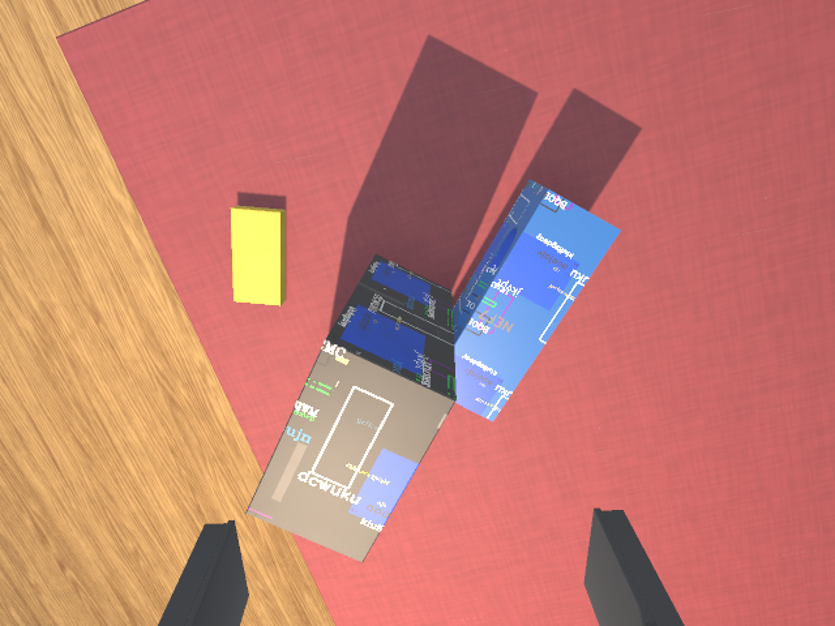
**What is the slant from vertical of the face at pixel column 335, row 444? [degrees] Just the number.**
90

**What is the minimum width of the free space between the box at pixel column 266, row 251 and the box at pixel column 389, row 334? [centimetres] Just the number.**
6.0

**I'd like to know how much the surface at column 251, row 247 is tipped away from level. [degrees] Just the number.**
0

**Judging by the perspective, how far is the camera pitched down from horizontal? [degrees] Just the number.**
71

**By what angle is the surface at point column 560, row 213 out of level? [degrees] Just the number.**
0

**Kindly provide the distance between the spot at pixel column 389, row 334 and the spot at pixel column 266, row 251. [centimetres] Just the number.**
20.2

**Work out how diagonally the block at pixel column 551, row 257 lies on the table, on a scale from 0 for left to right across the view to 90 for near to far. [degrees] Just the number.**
62

